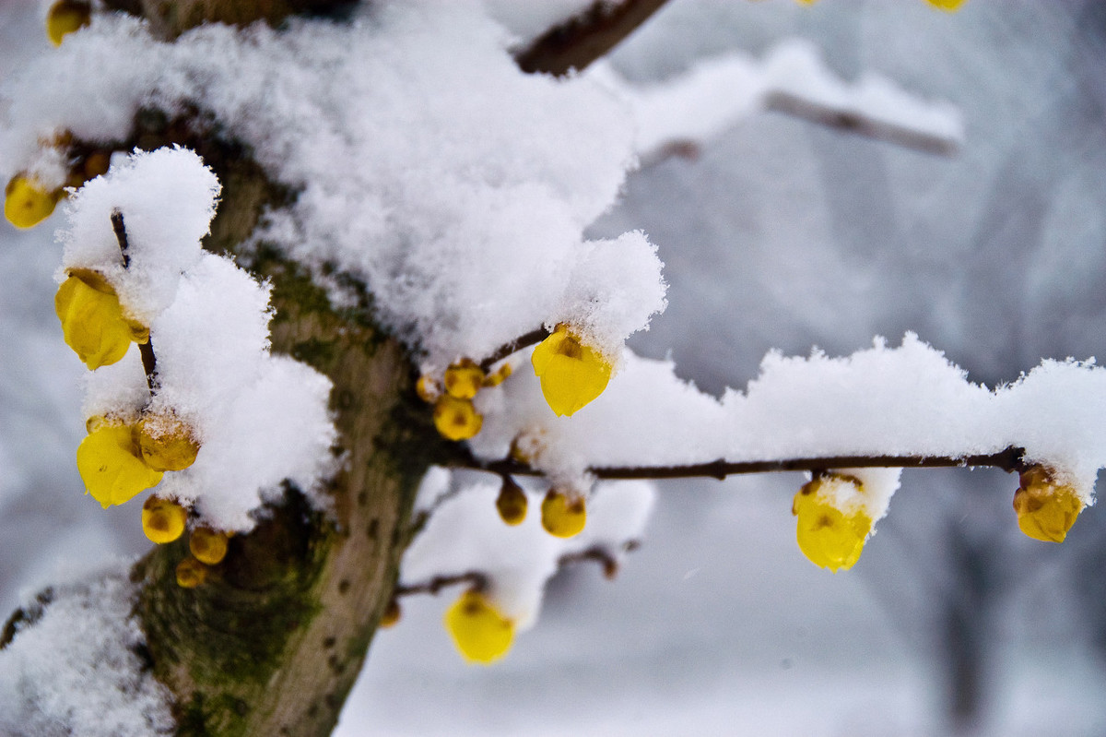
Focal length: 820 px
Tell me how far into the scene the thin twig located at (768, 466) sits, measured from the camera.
12.3 centimetres

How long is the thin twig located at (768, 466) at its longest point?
8.5 centimetres

